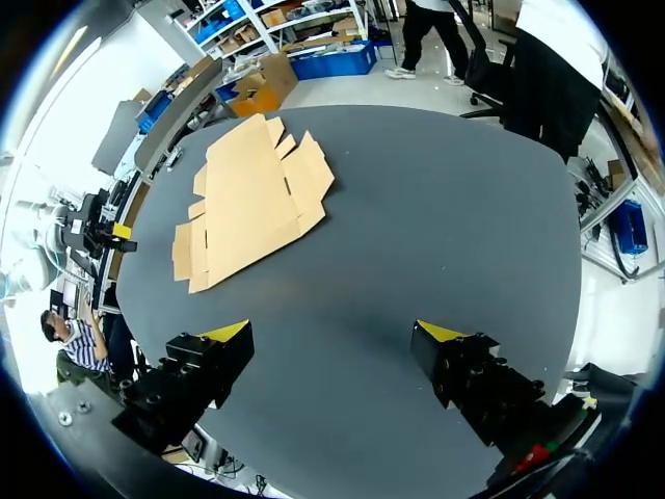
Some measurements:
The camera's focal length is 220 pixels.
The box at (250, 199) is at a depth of 36.6 centimeters.
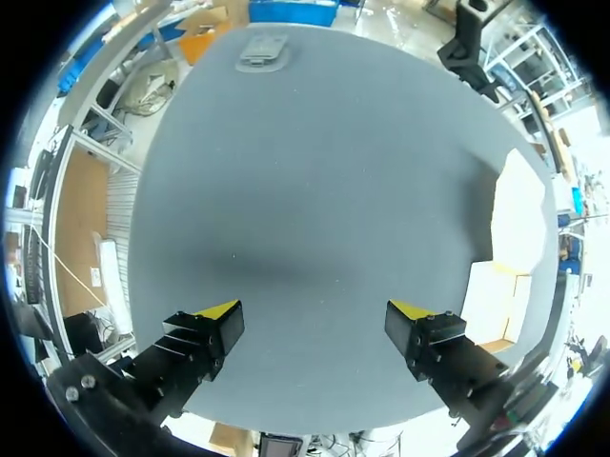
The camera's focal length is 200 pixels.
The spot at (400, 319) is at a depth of 8.9 centimeters.
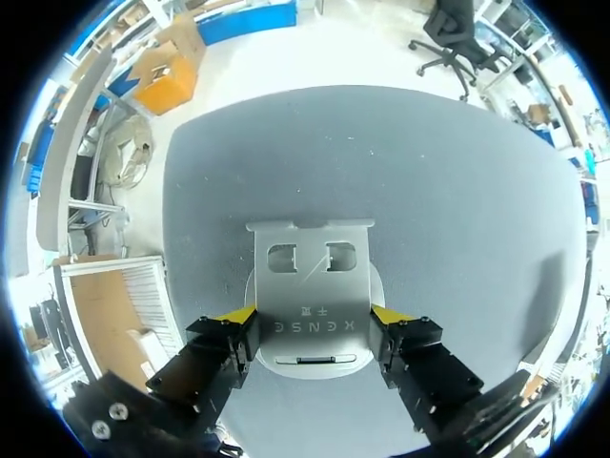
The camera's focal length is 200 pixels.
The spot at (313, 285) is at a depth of 10.5 centimeters.
